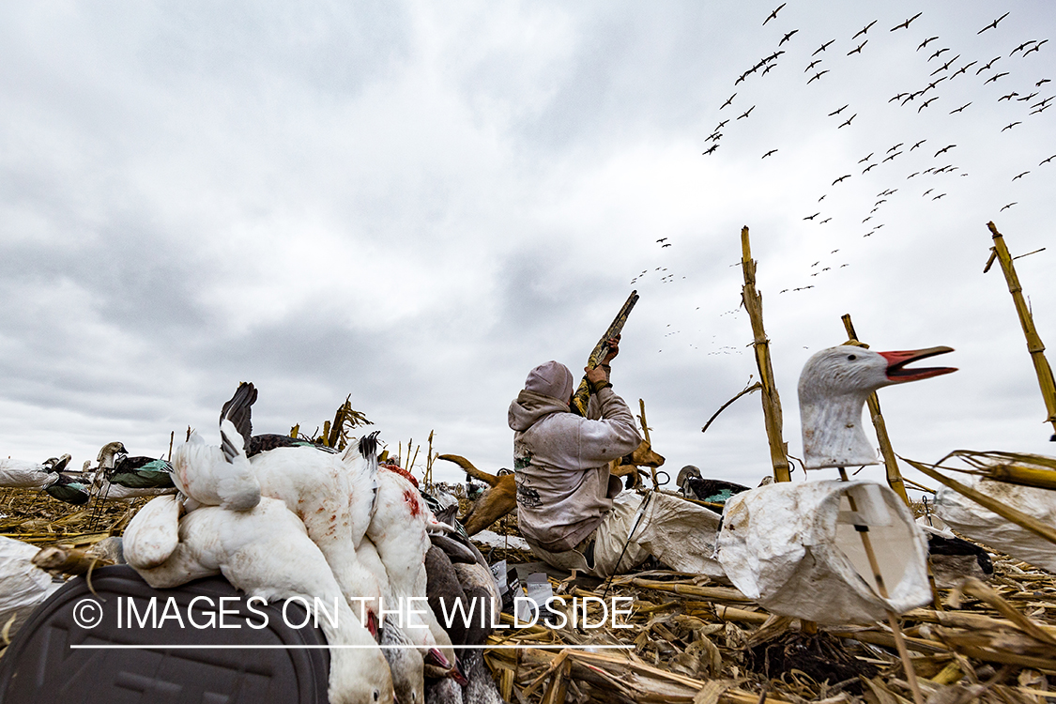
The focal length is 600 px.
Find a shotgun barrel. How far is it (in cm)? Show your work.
Location: (601, 354)
Edges: (573, 412), (633, 291)
Size in pixels = √((633 - 573)² + (412 - 291)²) = 135 px
Actual size ≈ 58.2 cm
Depth = focal length · actual size / size in pixels = 600 · 58.2 / 135 = 258.7 cm
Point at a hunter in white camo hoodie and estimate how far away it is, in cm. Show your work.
Location: (566, 458)
Edges: (559, 551), (566, 367)
Size in pixels = √((566 - 559)² + (551 - 367)²) = 184 px
Actual size ≈ 69.1 cm
Depth = focal length · actual size / size in pixels = 600 · 69.1 / 184 = 225.3 cm
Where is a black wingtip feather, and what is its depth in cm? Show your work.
Location: (241, 410)
Edges: (243, 381), (243, 449)
Size in pixels = 449 - 381 = 68 px
Actual size ≈ 11.9 cm
Depth = focal length · actual size / size in pixels = 600 · 11.9 / 68 = 105.0 cm
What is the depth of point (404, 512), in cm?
119.0
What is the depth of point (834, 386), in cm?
96.0
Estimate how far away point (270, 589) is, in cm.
89.4
